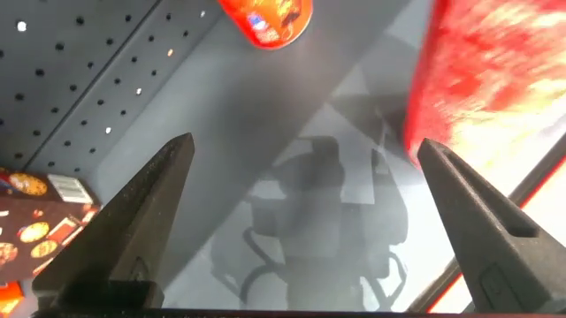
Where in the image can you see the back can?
(264,18)

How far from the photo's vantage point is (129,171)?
0.283 metres
